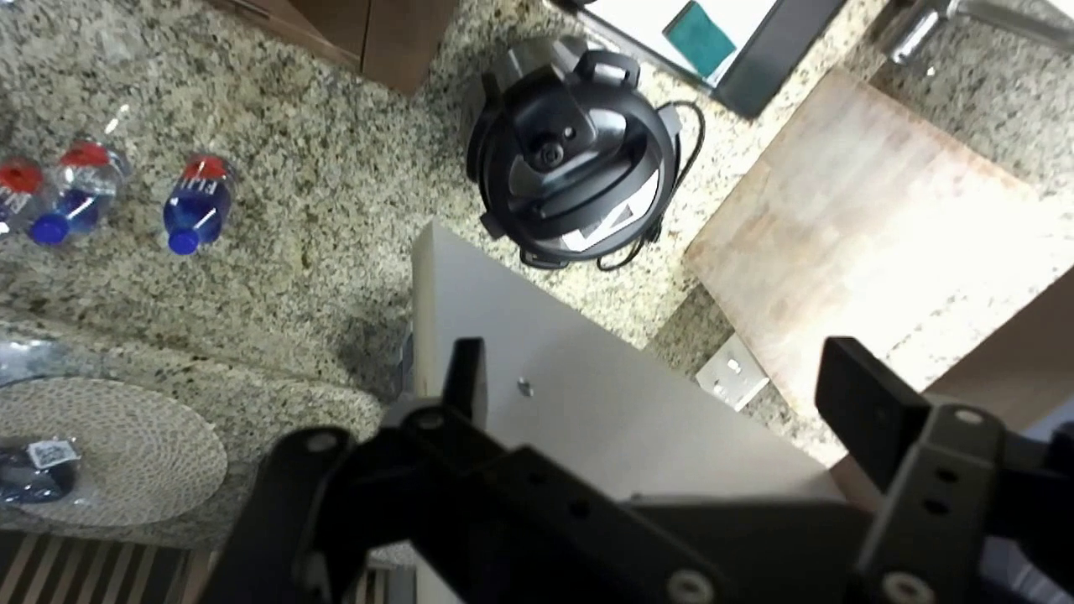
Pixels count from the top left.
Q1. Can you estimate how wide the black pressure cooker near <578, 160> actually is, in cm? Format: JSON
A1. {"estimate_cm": 24.9}

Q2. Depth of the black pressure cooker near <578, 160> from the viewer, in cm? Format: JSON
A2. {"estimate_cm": 67.9}

